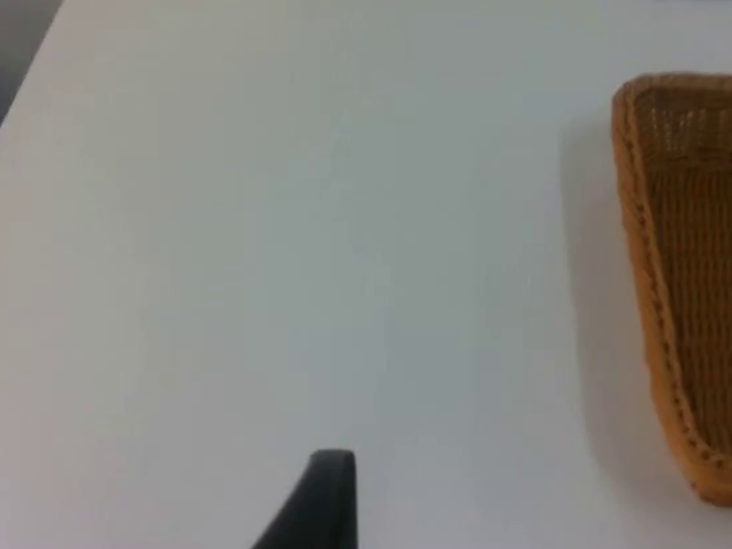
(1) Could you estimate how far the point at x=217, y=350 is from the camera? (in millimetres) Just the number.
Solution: 486
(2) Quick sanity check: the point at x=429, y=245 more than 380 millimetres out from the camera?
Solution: yes
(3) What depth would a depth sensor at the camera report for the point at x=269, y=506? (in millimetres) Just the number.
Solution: 424
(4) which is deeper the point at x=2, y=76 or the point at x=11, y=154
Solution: point at x=2, y=76
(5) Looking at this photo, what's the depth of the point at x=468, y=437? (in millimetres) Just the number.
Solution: 446
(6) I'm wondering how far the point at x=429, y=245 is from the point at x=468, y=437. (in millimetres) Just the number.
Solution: 141
